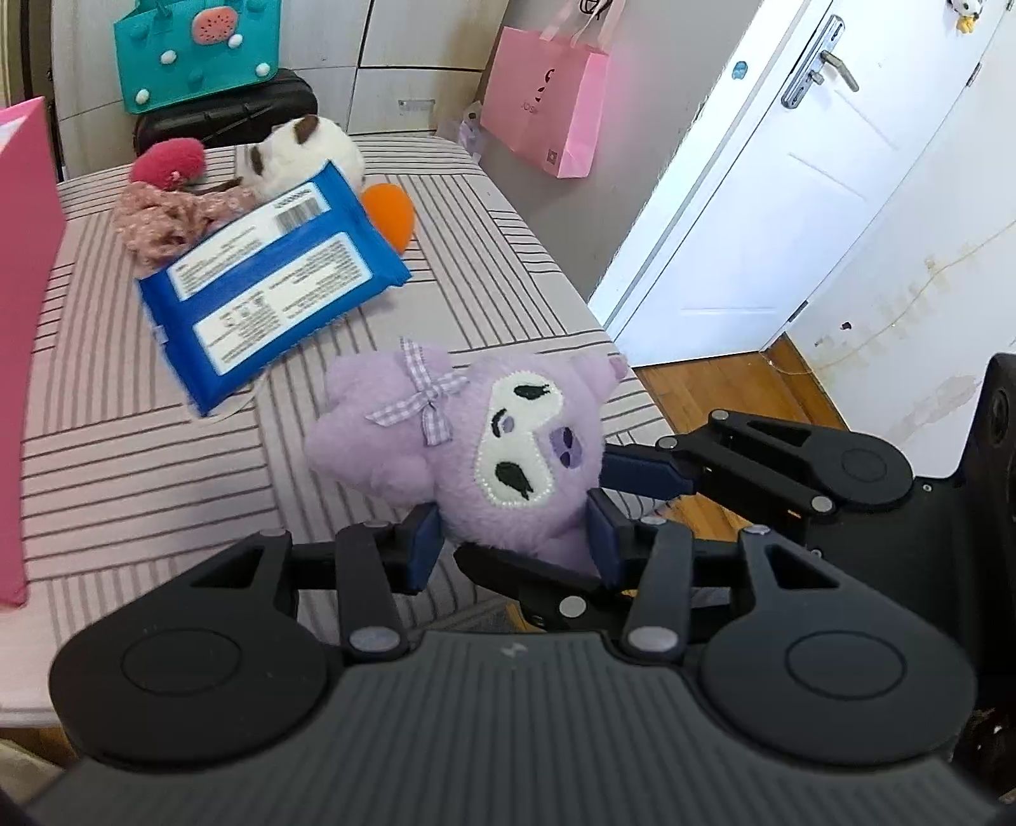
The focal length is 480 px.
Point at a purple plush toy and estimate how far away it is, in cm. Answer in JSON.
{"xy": [502, 440], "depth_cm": 14.9}
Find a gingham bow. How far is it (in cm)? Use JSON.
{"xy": [428, 394], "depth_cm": 15.2}
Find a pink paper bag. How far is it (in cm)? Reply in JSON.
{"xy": [548, 81], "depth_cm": 78.3}
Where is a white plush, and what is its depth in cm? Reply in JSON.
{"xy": [294, 153], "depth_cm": 24.1}
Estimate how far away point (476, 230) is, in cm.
35.2
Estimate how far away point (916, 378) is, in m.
1.105
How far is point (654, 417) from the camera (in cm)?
29.7
